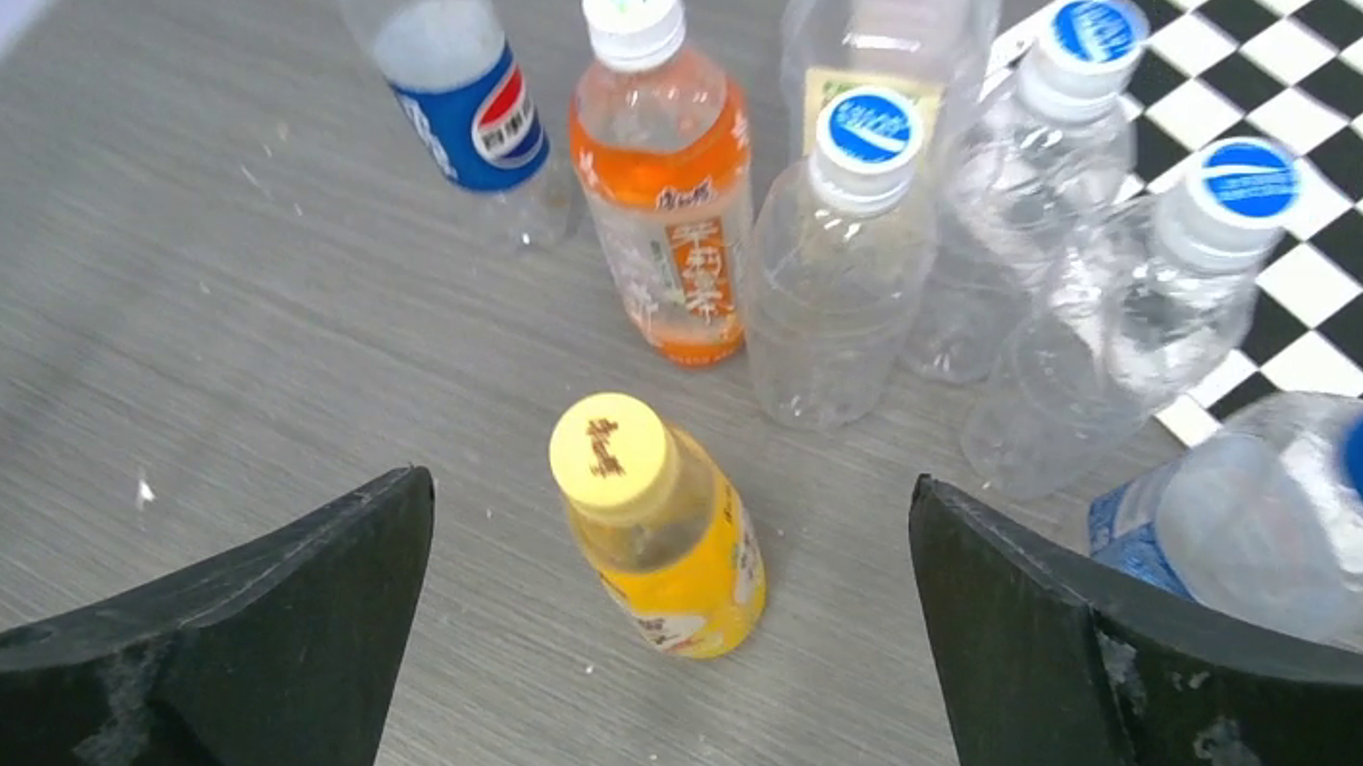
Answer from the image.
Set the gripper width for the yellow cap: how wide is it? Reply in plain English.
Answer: I'd say 0.033 m.
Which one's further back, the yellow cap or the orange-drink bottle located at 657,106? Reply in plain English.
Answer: The orange-drink bottle is farther.
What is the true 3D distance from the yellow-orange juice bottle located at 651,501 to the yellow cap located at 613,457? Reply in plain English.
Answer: They're about 0.016 m apart.
